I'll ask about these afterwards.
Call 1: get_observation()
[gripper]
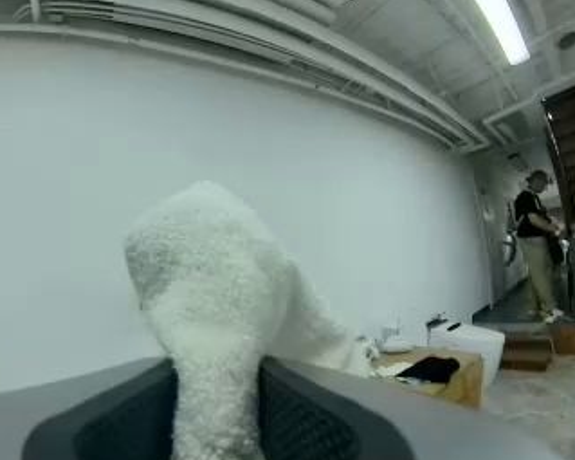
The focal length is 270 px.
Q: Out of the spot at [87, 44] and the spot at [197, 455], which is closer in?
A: the spot at [197, 455]
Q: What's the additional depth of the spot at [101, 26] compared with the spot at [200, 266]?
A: approx. 0.989 metres
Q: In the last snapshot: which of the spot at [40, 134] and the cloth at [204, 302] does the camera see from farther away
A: the spot at [40, 134]
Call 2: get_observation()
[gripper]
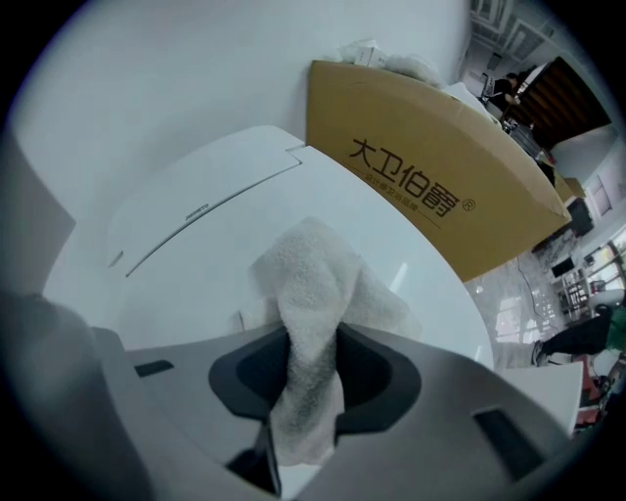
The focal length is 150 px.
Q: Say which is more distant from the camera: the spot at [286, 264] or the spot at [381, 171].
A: the spot at [381, 171]
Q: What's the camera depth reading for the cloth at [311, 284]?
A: approx. 0.109 metres
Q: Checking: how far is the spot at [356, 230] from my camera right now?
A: approx. 0.164 metres
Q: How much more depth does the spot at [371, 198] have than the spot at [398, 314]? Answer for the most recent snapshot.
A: approx. 0.077 metres
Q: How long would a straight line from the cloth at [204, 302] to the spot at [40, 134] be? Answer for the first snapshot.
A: approx. 1.423 metres
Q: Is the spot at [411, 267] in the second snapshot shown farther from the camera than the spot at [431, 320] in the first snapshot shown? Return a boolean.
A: false
